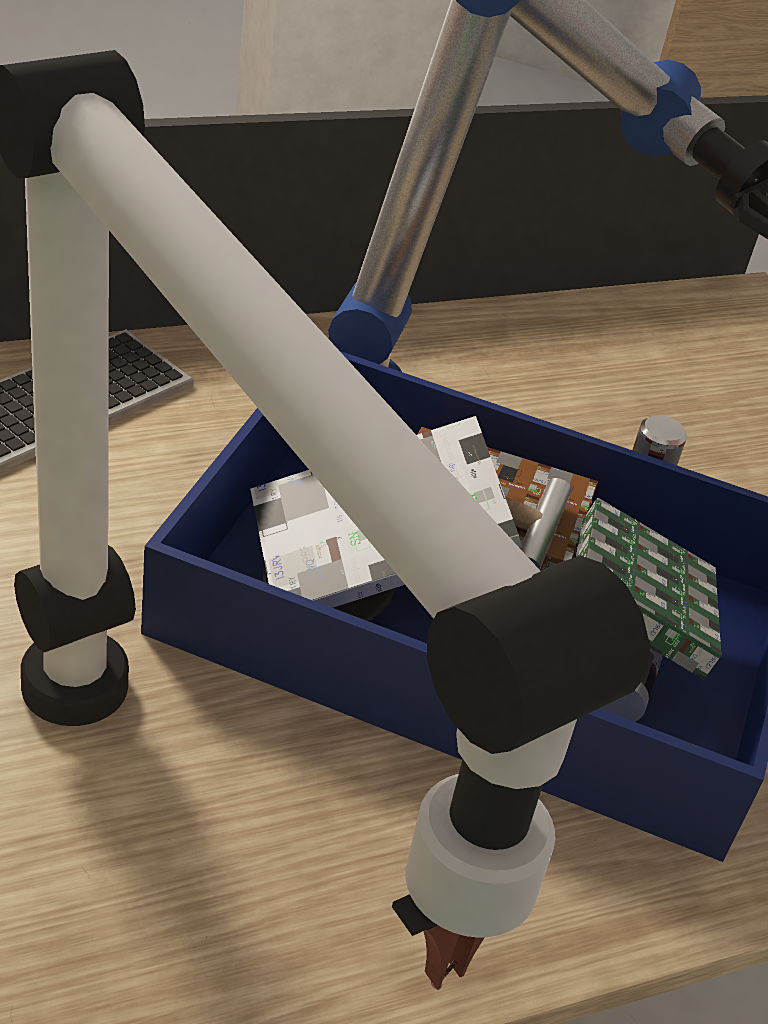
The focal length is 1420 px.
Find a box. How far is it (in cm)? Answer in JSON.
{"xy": [659, 585], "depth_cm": 135.4}
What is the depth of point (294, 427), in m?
0.789
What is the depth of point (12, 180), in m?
1.677
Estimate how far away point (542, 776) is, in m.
0.731
